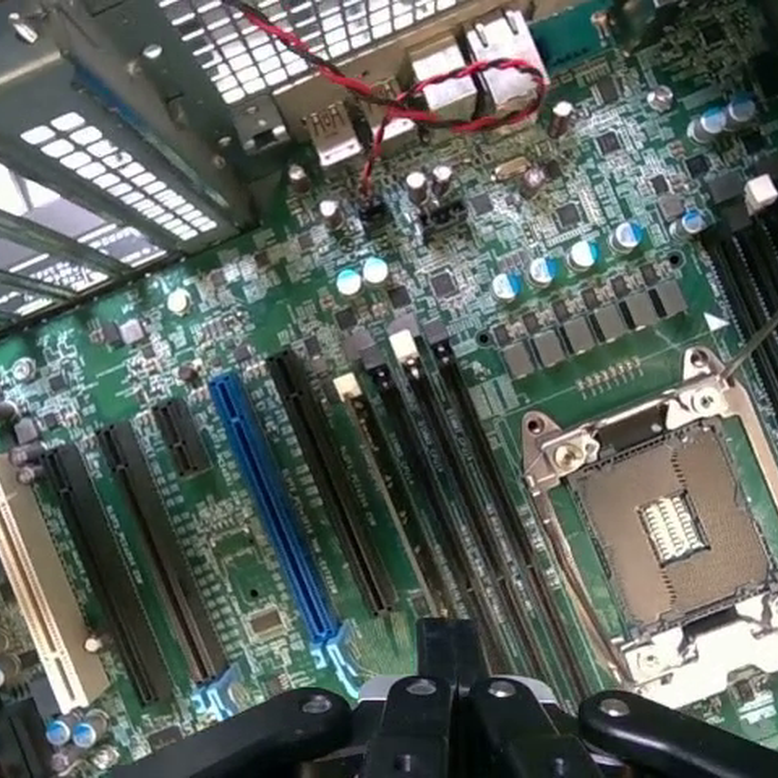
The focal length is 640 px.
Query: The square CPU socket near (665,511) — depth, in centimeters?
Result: 20.6 cm
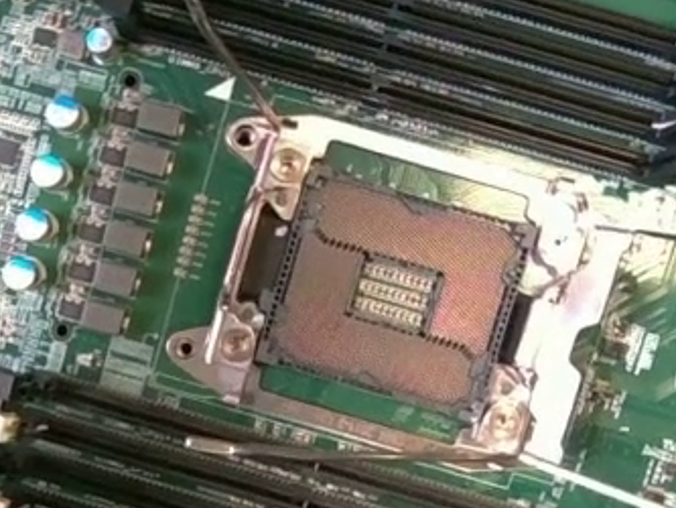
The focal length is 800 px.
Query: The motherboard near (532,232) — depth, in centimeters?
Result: 19.9 cm
